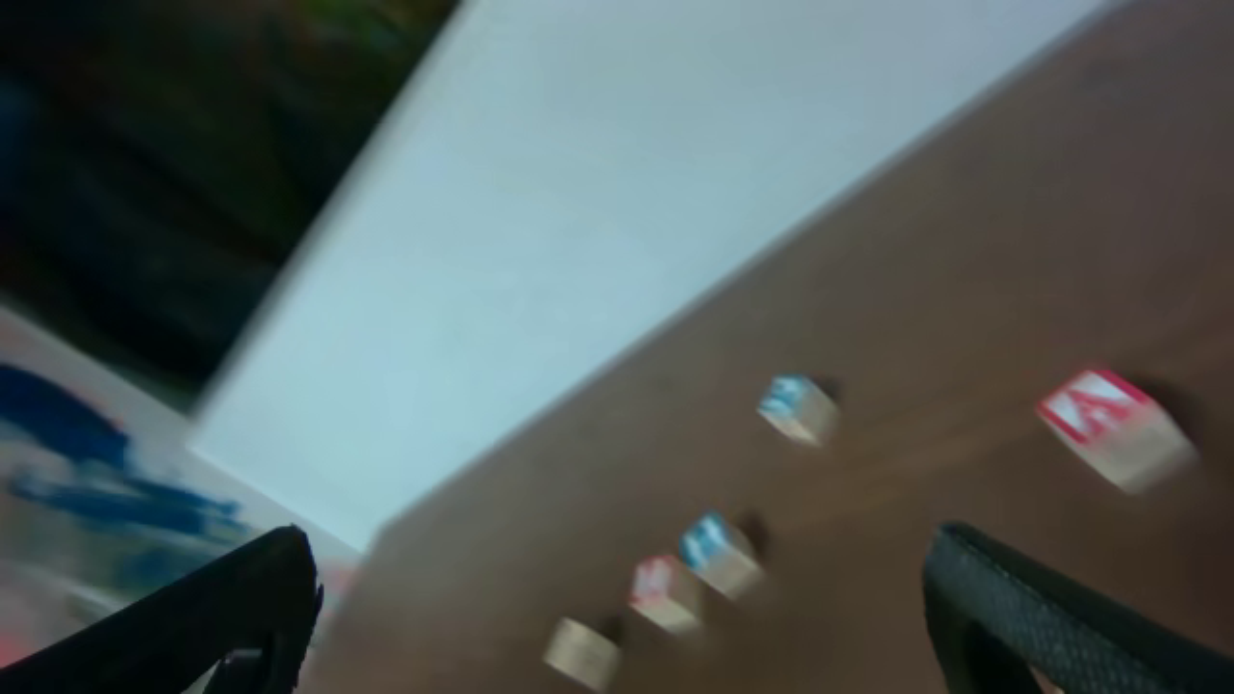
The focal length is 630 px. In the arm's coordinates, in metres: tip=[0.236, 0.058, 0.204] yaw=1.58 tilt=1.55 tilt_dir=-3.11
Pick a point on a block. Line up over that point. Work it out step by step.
Block: at (1107, 421)
Where the gripper would land: below the image
Offset right in the image ≈ 0.083 m
Offset up in the image ≈ 0.132 m
Image right, in the arm's axes = (cos(yaw), sin(yaw)) = (cos(1.58), sin(1.58)) = (-0.009, 1.000)
Image up, in the arm's axes = (-sin(yaw), cos(yaw)) = (-1.000, -0.009)
Move = offset right × image right + offset up × image up = 0.083 × (-0.009, 1.000) + 0.132 × (-1.000, -0.009) = (-0.133, 0.082) m
New position = tip + move = (0.236, 0.058) + (-0.133, 0.082) = (0.103, 0.140) m
Distance to move = √((-0.133)² + 0.082²) = 0.156 m
Lined up before the move (within 0.02 m)? 0.156 ≥ 0.02, so no
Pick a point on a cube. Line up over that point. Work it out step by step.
Cube: at (799, 407)
Where the gripper would land: below the image
Offset right in the image ≈ -0.025 m
Offset up in the image ≈ 0.268 m
Image right, in the arm's axes = (cos(yaw), sin(yaw)) = (cos(1.58), sin(1.58)) = (-0.009, 1.000)
Image up, in the arm's axes = (-sin(yaw), cos(yaw)) = (-1.000, -0.009)
Move = offset right × image right + offset up × image up = -0.025 × (-0.009, 1.000) + 0.268 × (-1.000, -0.009) = (-0.268, -0.027) m
New position = tip + move = (0.236, 0.058) + (-0.268, -0.027) = (-0.032, 0.031) m
Distance to move = √((-0.268)² + (-0.027)²) = 0.269 m
Lined up before the move (within 0.02 m)? 0.269 ≥ 0.02, so no
